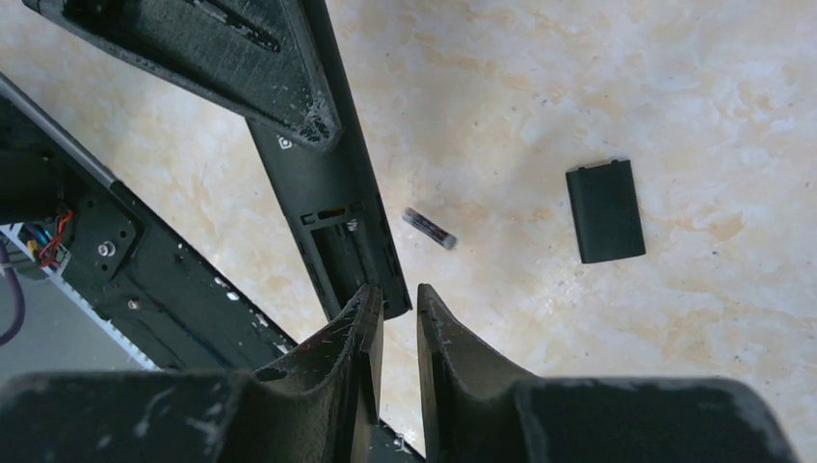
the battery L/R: right
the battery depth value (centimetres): 30.1
